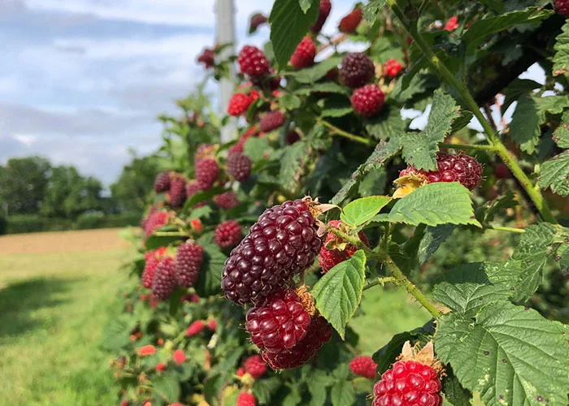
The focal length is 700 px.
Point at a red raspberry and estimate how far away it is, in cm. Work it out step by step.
Pixel: (271, 252)
Opposite edges: (228, 298), (310, 211)
Size in pixels = √((310 − 228)² + (298 − 211)²) = 120 px
Physical size ≈ 4.1 cm
Depth = focal length × physical size ÷ size in pixels = 700 × 4.1 ÷ 120 = 23.9 cm
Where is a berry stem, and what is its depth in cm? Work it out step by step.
Pixel: (346, 133)
Opposite edges: (318, 121), (375, 144)
Size in pixels = √((375 − 318)² + (144 − 121)²) = 61 px
Physical size ≈ 3.7 cm
Depth = focal length × physical size ÷ size in pixels = 700 × 3.7 ÷ 61 = 42.5 cm
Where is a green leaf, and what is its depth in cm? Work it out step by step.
Pixel: (435, 205)
Opposite edges: (375, 216), (471, 203)
Size in pixels = √((471 − 375)² + (216 − 203)²) = 97 px
Physical size ≈ 3.1 cm
Depth = focal length × physical size ÷ size in pixels = 700 × 3.1 ÷ 97 = 22.4 cm
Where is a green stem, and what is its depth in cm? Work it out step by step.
Pixel: (411, 287)
Opposite edges: (386, 259), (438, 317)
Size in pixels = √((438 − 386)² + (317 − 259)²) = 78 px
Physical size ≈ 2.7 cm
Depth = focal length × physical size ÷ size in pixels = 700 × 2.7 ÷ 78 = 24.2 cm
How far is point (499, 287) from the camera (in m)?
0.251
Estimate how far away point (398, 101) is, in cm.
40.6
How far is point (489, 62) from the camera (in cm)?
38.7
